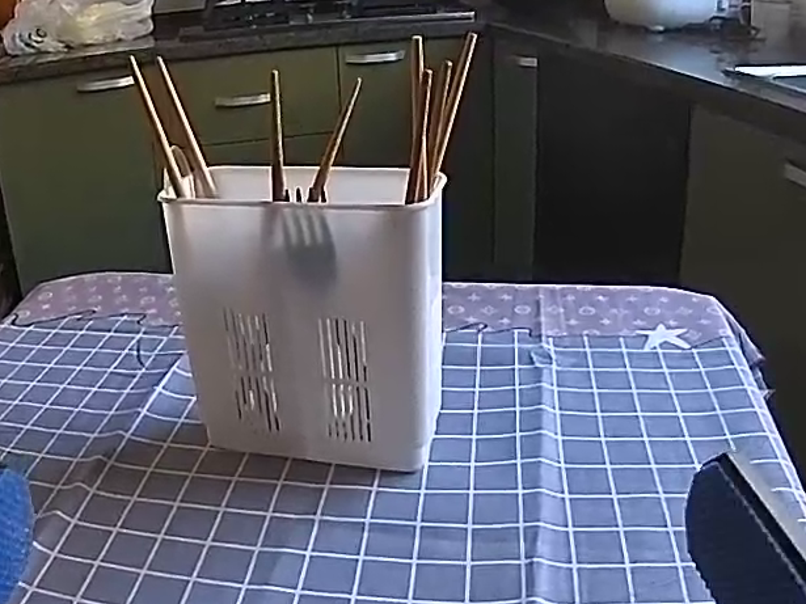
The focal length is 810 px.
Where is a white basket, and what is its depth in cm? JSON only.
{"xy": [308, 309], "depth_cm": 40.3}
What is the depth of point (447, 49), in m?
1.931
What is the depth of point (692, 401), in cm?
47.1
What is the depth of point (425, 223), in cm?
37.5
